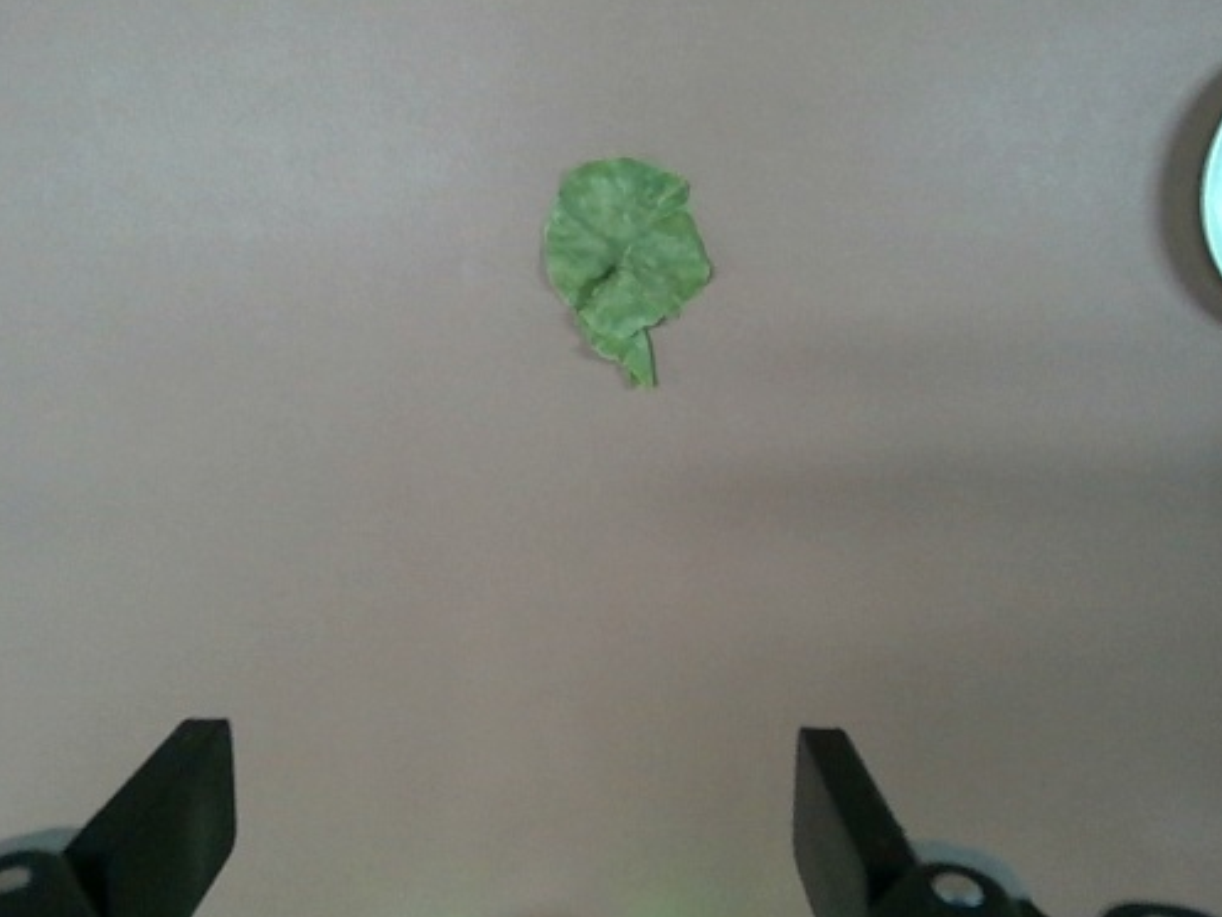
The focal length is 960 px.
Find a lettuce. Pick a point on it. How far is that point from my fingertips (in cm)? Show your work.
Where the fingertips would meet: at (516, 776), depth: about 16.4 cm
Lettuce: at (627, 255), depth: about 62.3 cm
Ahead = object depth - fingertip depth = 62.3 - 16.4 = 45.9 cm
Right of the fingertips: about 4.3 cm
Down from the fingertips: about -16.6 cm
Straight-line distance = sqrt(ahead^2 + right^2 + down^2) = sqrt(45.9^2 + 4.3^2 + (-16.6)^2) = 49.0 cm
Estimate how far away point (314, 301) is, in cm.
63.8
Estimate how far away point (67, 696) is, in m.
0.695
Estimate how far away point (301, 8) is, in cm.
60.2
